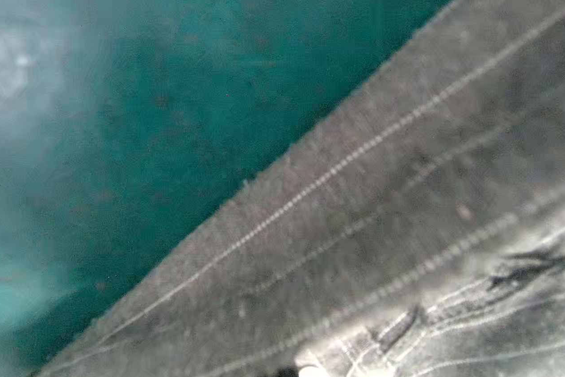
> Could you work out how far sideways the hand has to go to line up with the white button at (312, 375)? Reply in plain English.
The arm's lateral step to align the jaws with the white button at (312, 375) is 1.7 centimetres right.
